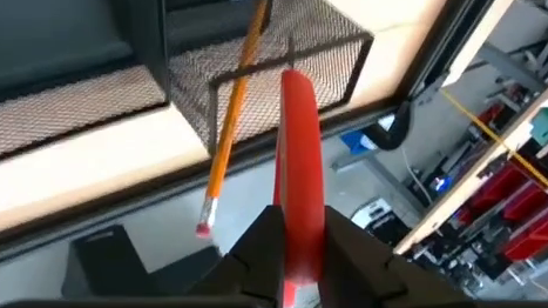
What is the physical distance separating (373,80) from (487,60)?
83.20 inches

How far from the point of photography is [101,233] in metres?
1.82

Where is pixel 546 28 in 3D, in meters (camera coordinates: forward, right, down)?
(3.274, 2.290, -1.053)

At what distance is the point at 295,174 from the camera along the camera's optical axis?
92 mm

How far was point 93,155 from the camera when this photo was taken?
0.951 feet

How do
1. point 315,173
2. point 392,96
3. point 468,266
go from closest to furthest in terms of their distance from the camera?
point 315,173 < point 392,96 < point 468,266

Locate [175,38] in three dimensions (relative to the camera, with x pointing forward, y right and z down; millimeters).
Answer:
(207, -54, -64)

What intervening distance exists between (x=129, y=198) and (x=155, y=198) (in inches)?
0.89

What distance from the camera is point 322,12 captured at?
0.738 ft

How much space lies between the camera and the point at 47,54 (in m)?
0.21

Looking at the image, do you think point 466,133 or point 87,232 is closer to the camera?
point 87,232

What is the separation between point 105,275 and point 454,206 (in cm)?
227.1

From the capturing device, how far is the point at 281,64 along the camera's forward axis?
0.19m

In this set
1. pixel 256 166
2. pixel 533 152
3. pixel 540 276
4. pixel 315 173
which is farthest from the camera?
pixel 540 276

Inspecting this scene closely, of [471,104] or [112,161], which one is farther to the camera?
[471,104]

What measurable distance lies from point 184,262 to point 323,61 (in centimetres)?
250.9

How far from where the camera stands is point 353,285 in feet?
0.23

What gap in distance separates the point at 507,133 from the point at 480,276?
9.156ft

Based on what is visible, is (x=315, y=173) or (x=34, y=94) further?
(x=34, y=94)

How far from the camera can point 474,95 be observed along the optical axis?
142.61 inches

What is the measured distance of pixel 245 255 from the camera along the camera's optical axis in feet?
0.24

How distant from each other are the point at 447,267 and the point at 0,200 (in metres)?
4.34

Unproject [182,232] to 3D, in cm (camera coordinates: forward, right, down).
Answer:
(229.0, -55.9, 47.6)
